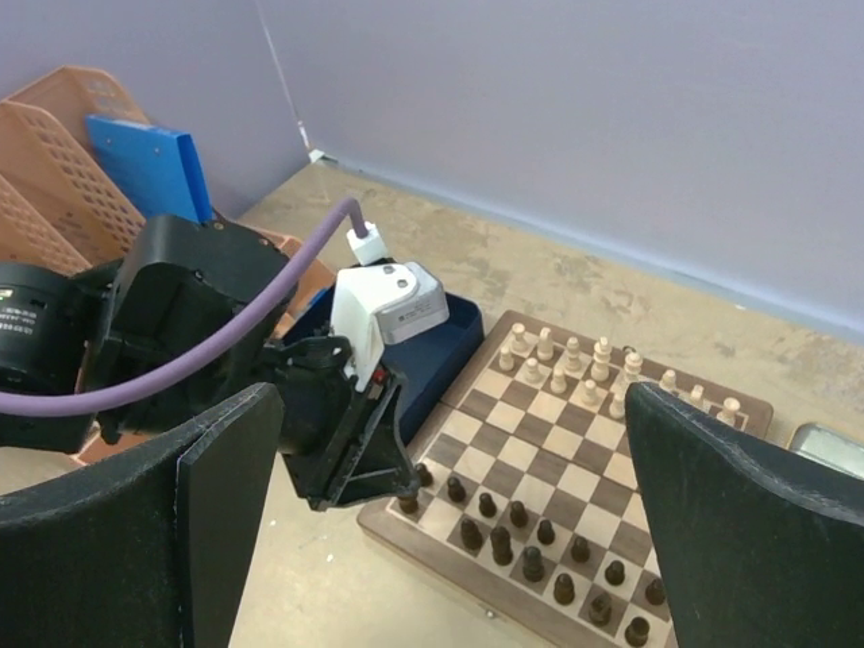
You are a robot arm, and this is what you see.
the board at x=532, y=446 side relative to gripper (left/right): right
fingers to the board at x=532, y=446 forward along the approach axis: 0.18 m
